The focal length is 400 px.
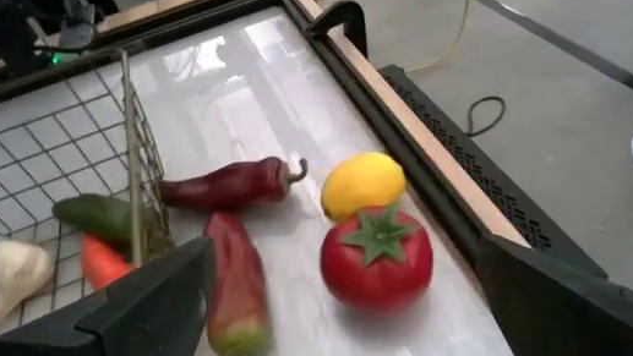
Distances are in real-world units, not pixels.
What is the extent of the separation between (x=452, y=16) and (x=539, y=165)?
106.3 cm

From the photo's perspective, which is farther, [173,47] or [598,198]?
[598,198]

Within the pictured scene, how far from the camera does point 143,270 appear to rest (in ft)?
0.267

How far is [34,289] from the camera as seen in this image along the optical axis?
32.3 centimetres

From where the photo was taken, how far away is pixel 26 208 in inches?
14.99

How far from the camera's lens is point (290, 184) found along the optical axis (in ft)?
1.076

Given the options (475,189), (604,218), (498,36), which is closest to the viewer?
(475,189)

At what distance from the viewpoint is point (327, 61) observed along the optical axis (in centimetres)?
45.8

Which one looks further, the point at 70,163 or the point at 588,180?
the point at 588,180

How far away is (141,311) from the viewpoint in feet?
0.221

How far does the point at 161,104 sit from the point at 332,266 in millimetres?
342

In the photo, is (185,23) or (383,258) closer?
(383,258)

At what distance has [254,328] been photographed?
24.8 centimetres

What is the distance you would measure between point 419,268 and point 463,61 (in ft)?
5.858

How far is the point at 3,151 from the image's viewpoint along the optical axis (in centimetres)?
47.2

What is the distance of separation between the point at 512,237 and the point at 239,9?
19.38 inches

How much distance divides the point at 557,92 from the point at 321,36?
145.1cm

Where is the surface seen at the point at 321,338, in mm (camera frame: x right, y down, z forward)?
(3, 107, 262)

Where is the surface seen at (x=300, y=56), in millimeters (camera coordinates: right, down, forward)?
(-20, -148, 492)

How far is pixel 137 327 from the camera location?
6.7 centimetres

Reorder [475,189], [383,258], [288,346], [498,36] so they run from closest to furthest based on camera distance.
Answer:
[383,258] → [288,346] → [475,189] → [498,36]

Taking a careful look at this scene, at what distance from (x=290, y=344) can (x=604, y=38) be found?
6.826 ft

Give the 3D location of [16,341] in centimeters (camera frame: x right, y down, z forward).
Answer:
(-3.4, 1.8, 4.3)
